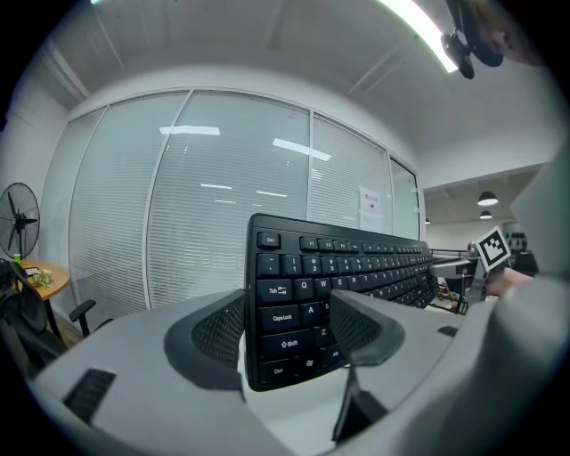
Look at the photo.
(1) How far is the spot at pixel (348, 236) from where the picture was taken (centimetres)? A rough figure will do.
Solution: about 12 cm
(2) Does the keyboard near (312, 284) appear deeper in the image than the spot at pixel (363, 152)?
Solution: nope
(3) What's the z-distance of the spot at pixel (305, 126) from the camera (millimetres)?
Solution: about 991 mm
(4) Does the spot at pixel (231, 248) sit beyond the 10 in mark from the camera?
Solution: yep
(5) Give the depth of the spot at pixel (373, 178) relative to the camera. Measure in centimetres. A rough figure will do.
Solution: about 121 cm
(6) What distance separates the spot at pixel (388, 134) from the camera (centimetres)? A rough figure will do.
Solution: about 140 cm
